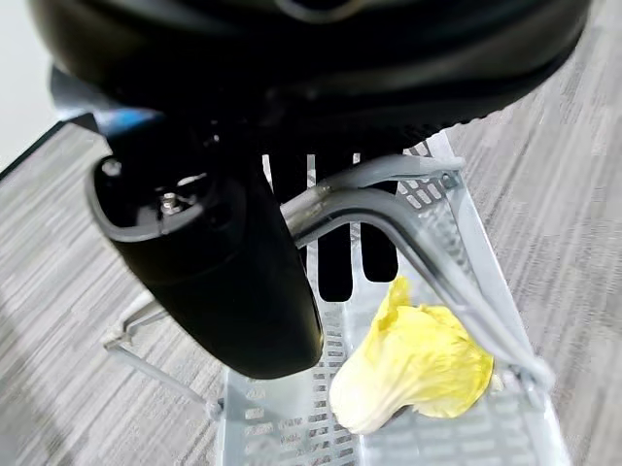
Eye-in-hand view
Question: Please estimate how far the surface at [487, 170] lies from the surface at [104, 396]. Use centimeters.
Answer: approx. 121.0 cm

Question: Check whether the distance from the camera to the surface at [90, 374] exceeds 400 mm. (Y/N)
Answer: Y

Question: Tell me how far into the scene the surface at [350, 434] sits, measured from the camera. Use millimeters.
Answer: approx. 319 mm

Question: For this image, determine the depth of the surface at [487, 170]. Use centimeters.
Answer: approx. 75.7 cm

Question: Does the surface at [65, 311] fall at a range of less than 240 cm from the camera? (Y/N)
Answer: Y

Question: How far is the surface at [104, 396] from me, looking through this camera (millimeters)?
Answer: approx. 824 mm

